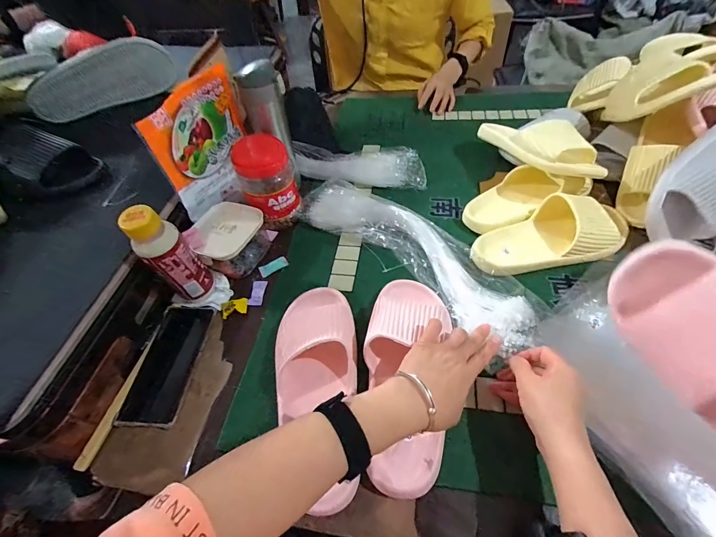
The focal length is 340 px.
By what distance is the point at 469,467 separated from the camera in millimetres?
356

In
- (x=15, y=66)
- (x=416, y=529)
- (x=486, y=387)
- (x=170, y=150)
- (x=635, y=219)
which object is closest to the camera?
(x=416, y=529)

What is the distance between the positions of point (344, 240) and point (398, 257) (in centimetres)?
10.5

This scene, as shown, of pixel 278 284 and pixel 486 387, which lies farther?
pixel 278 284

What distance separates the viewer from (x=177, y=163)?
486mm

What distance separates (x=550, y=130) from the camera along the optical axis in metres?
0.528

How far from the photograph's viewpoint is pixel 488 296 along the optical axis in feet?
1.495

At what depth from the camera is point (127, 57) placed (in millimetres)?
707

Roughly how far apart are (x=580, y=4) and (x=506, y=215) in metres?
2.076

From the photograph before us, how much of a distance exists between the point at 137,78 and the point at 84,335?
61.4 centimetres

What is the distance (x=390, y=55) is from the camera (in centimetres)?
91.7

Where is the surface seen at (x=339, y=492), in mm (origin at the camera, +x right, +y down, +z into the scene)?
(-18, 220, 334)

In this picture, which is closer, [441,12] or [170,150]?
[170,150]

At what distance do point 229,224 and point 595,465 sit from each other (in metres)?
0.526

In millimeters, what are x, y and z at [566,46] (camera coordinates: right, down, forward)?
(646, -688, 1057)

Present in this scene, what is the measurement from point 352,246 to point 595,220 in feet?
1.200

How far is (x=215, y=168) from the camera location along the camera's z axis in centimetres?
54.5

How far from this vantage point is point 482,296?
0.458 metres

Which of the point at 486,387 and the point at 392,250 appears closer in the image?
the point at 486,387

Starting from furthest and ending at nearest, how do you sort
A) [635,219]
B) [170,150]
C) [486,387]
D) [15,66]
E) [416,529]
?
1. [15,66]
2. [635,219]
3. [170,150]
4. [486,387]
5. [416,529]

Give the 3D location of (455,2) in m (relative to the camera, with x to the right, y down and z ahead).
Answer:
(0.242, -0.661, 0.846)

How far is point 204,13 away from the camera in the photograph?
80.4 centimetres

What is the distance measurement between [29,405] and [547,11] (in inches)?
101.87
